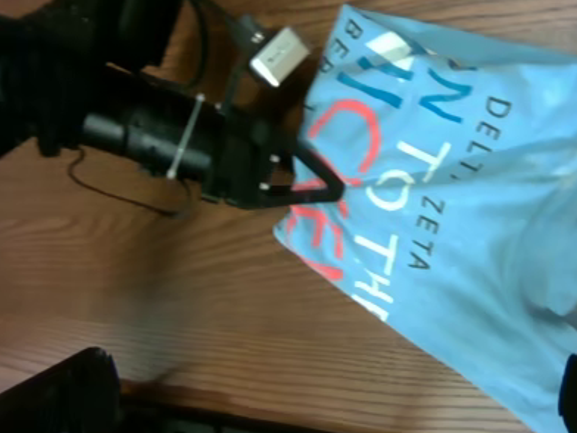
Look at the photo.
- Could you work out the distance between point x=106, y=261 and point x=290, y=314?
(A) 23.1 cm (B) 4.3 cm (C) 13.2 cm (D) 7.6 cm
- A
- Of point x=339, y=167 and point x=209, y=282, which is a longer way from the camera?
(A) point x=339, y=167 (B) point x=209, y=282
- B
- Depth order question: does point x=202, y=174 come after point x=290, y=314 going away from the camera?
(A) No (B) Yes
- A
- What depth does the camera see point x=162, y=168 at?
(A) 33.2 cm (B) 21.3 cm (C) 13.7 cm (D) 8.8 cm
- A
